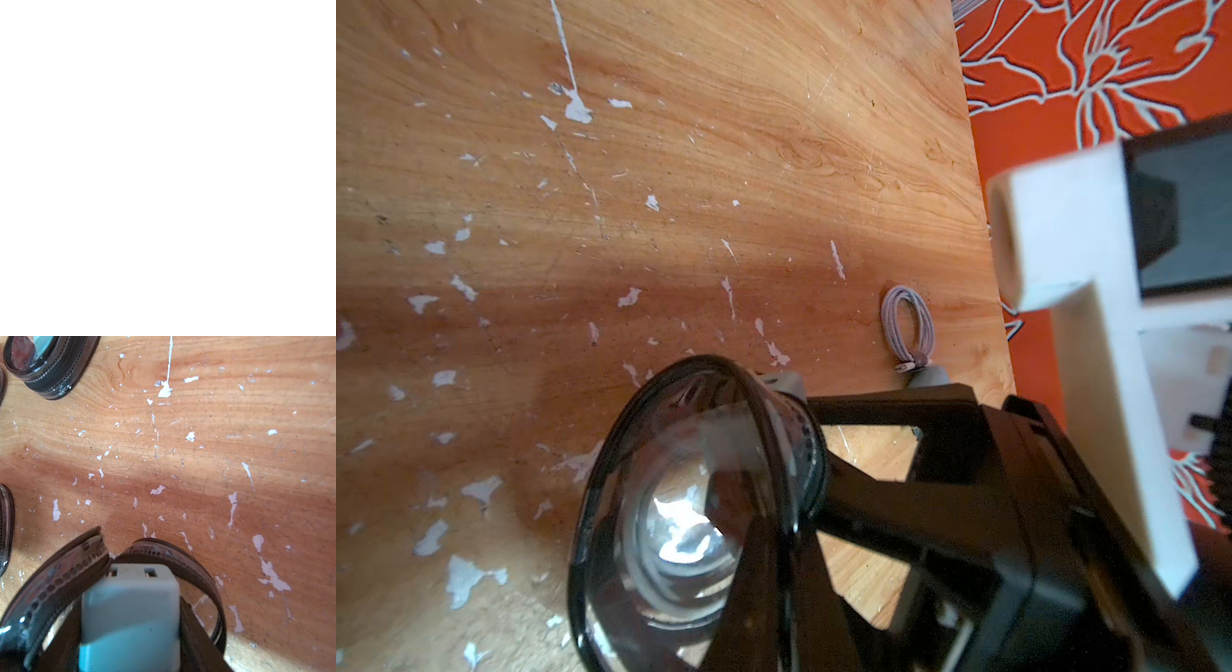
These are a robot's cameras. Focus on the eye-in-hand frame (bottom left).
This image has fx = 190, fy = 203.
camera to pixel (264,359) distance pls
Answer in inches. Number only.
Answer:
5.6
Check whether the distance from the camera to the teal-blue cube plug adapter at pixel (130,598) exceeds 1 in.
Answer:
yes
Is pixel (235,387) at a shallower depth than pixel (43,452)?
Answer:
yes
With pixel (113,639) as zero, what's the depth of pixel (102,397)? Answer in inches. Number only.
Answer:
3.8
